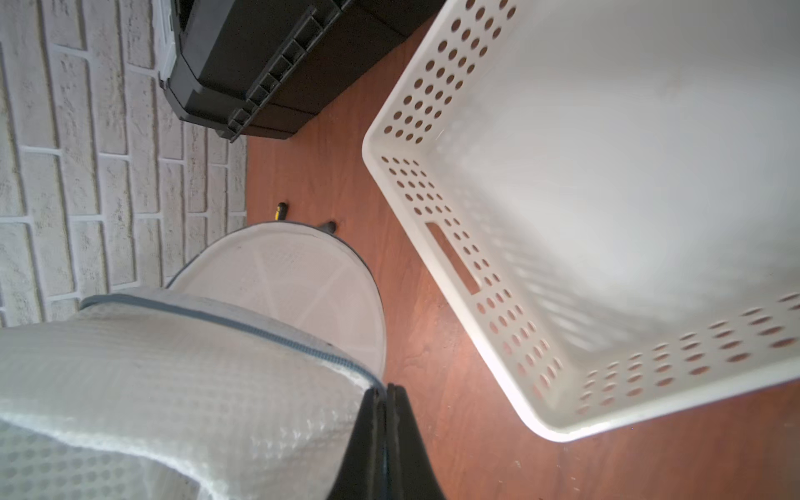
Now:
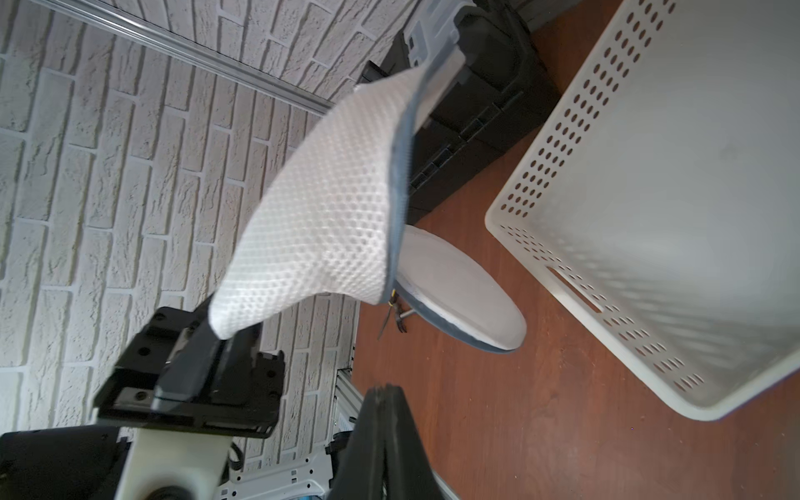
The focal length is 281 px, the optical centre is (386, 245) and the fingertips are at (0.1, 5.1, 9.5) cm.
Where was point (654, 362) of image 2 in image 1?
[516, 358]
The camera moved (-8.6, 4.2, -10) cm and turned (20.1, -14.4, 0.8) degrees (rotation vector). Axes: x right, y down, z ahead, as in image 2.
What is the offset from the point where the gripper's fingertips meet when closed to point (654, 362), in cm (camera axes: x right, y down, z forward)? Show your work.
In image 1: (516, 358)
Lens distortion: small
With the camera's turn undone = (516, 358) rotated by (-20.1, 14.4, -0.8) degrees = (677, 539)
Parallax in y = 539 - 362 = 177 px
Pixels from centre = 539 - 245 = 294 px
Depth = (focal length · move down - pixels from centre · move ahead) / parallax = (281 · 4.2 - 294 · (-10)) / 177 = (1180.2 - (-2940)) / 177 = 4120.2 / 177 = 23.3 cm
Right of the camera ≈ 22.4 cm
Down from the camera ≈ 9.1 cm
From the fingertips = (right, down, depth) - fingertips = (22.4, 9.1, 23.3) - (0.1, 5.1, 9.5) = (22.3, 4.0, 13.8) cm
Would the fingertips close on that exact spot? no
